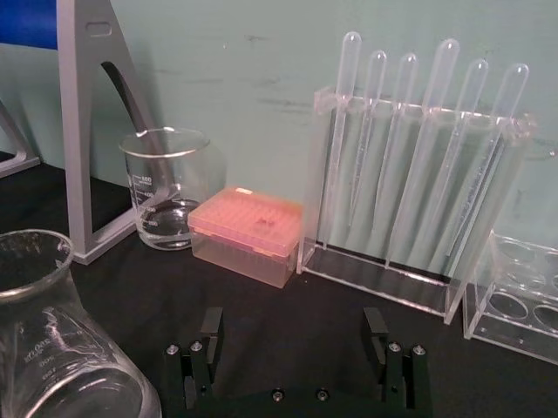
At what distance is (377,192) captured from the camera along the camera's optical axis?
0.36 meters

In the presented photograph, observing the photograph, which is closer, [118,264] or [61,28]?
[61,28]

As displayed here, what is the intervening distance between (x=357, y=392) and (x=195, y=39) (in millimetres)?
372

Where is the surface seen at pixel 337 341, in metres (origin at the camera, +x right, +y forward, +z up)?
(0.052, 0.294, -0.114)

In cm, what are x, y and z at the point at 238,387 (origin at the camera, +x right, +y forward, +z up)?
(-2.8, 25.4, -13.3)

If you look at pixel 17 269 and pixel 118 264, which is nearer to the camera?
pixel 17 269

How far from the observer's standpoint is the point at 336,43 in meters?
0.32

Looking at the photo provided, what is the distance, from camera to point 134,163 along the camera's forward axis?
0.34 metres

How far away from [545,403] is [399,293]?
134mm

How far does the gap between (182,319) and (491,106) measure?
0.32m

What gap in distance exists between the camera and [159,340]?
285 mm

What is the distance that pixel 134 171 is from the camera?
0.34m

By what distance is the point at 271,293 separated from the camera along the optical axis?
340 millimetres

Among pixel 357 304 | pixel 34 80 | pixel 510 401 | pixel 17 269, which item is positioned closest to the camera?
pixel 17 269

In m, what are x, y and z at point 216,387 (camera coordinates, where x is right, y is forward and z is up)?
(-0.045, 0.253, -0.133)

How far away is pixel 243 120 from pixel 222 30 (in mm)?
94

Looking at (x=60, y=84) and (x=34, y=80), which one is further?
(x=34, y=80)

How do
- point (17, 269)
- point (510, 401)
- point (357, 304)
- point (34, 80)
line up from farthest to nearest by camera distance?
point (34, 80) > point (357, 304) > point (510, 401) > point (17, 269)

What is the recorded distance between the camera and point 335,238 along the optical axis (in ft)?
1.34

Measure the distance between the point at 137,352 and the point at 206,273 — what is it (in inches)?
4.17

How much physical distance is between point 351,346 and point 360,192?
15.8 cm

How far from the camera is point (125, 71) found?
35.2 centimetres

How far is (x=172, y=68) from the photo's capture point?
15.68 inches
